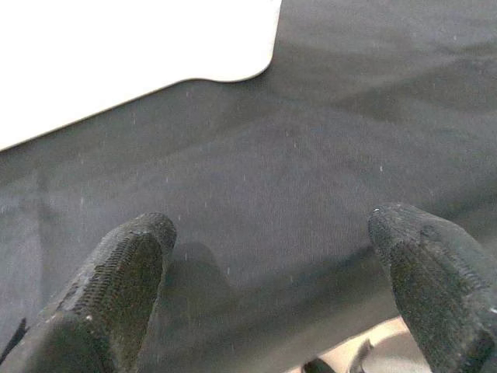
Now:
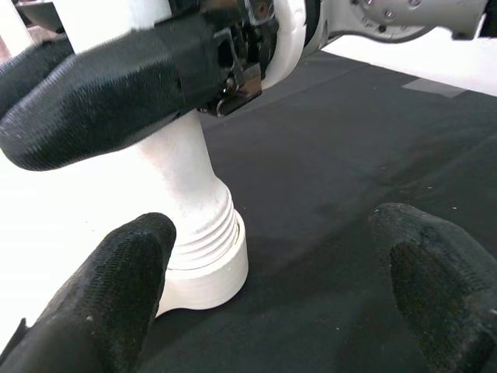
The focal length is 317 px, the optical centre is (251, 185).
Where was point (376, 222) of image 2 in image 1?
on the gripper
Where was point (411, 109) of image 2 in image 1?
out of view
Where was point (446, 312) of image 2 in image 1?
on the gripper
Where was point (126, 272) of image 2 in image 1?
on the gripper
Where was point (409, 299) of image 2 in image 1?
on the gripper
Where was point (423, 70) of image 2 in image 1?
out of view
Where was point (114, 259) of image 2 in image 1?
on the gripper
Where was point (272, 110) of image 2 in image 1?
out of view
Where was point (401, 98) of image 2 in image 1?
out of view
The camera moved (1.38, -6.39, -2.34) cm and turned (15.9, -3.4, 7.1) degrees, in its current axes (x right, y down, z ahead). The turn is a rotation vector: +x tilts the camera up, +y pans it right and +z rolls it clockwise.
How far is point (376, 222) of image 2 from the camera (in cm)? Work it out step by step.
Same point in image 1: it moves with the camera, so can't triangulate
Depth ≈ 9.5 cm
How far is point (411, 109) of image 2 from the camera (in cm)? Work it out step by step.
Same point in image 1: out of view, so can't triangulate
Depth ≈ 41.0 cm
